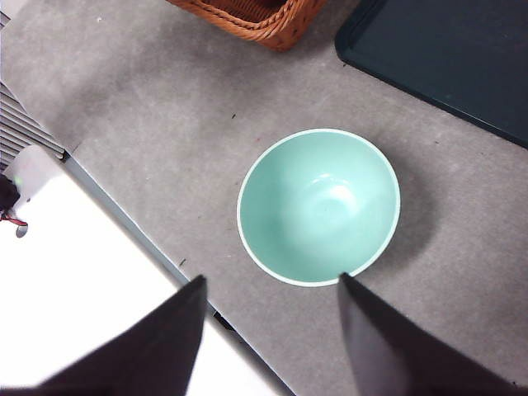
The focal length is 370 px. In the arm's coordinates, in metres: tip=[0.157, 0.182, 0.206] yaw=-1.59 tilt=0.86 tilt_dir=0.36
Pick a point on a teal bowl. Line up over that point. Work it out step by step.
Teal bowl: at (318, 208)
Spot straight below the gripper: (366, 328)
Offset right in the picture ≈ -0.032 m
Offset up in the picture ≈ 0.098 m
Picture right, in the arm's axes = (cos(yaw), sin(yaw)) = (cos(-1.59), sin(-1.59)) = (-0.019, -1.000)
Picture up, in the arm's axes = (-sin(yaw), cos(yaw)) = (1.000, -0.019)
Move = offset right × picture right + offset up × picture up = -0.032 × (-0.019, -1.000) + 0.098 × (1.000, -0.019) = (0.099, 0.030) m
New position = tip + move = (0.157, 0.182) + (0.099, 0.030) = (0.256, 0.212) m
Length of the move = √(0.099² + 0.030²) = 0.103 m
Lined up already (within 0.02 m)? 0.103 ≥ 0.02, so no
